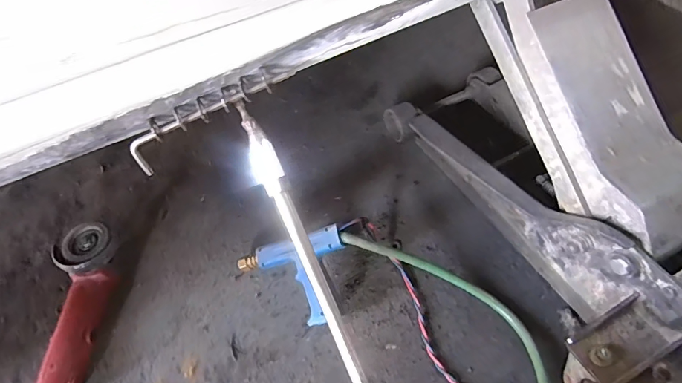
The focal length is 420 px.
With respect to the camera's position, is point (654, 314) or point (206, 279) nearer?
point (654, 314)

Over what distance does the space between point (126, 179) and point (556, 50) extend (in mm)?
863

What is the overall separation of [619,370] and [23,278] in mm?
988

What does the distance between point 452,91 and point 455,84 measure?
0.03 m

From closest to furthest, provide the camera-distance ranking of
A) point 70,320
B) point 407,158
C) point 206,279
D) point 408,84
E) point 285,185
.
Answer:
point 285,185
point 70,320
point 206,279
point 407,158
point 408,84

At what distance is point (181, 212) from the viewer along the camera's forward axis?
0.86 meters

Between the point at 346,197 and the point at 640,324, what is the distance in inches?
20.55

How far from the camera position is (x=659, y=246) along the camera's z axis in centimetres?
54.8

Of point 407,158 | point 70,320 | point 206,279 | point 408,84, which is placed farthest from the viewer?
point 408,84

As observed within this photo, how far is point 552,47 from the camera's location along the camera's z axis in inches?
22.82

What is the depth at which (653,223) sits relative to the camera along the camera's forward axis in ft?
1.79

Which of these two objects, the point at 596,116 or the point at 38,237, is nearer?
the point at 596,116

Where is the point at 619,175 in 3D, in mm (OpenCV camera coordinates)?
(376, -22, 562)

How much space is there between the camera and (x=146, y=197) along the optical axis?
2.929ft

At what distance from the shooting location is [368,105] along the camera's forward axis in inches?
41.62

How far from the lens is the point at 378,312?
2.340 feet

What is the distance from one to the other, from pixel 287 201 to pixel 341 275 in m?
0.39

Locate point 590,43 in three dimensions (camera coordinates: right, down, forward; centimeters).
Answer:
(35.9, -21.3, 59.8)

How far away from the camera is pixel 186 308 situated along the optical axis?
0.73 metres

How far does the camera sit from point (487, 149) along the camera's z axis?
0.95m

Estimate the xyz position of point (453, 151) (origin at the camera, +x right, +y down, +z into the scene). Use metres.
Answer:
(0.212, -0.075, 0.783)

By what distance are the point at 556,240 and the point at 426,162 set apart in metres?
0.31

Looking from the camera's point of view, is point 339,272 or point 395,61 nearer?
point 339,272
